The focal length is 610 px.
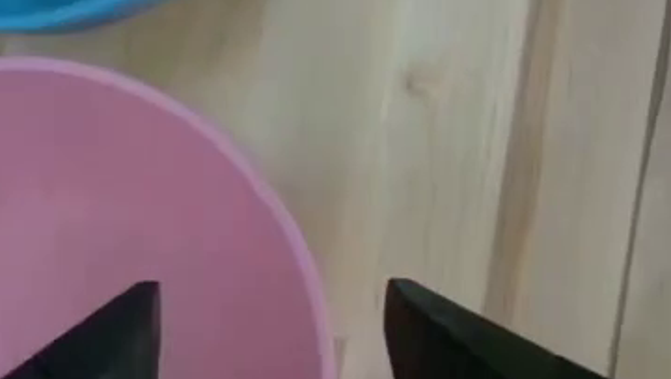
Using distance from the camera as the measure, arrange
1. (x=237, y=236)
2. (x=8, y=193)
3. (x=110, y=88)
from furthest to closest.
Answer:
(x=8, y=193) > (x=237, y=236) > (x=110, y=88)

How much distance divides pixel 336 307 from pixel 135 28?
0.118 m

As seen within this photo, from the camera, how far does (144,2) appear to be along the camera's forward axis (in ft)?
0.492

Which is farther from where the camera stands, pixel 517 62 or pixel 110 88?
pixel 517 62

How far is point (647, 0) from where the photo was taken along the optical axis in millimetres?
220

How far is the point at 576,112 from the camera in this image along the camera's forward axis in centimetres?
21.8

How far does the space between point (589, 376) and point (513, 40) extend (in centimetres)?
15.8

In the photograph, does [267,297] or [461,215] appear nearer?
[267,297]

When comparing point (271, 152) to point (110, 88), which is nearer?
point (110, 88)

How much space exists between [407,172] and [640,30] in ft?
0.289

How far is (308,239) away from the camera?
0.686ft

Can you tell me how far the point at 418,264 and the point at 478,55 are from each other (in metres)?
0.072

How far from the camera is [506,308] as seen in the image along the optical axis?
215 millimetres

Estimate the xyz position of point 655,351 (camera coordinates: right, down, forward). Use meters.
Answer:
(0.104, 0.054, 0.220)

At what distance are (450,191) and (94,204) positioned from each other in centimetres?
12.1

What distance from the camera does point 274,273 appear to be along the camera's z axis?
0.150 metres

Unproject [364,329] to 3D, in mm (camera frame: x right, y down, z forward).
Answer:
(9, 48, 211)

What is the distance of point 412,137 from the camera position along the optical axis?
0.213m

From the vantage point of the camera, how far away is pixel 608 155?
21.9cm

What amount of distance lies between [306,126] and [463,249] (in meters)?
0.067

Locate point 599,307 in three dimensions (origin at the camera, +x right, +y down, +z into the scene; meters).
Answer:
(0.086, 0.039, 0.218)

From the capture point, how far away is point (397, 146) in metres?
0.212

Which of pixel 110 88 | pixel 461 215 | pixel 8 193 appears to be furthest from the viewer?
pixel 461 215
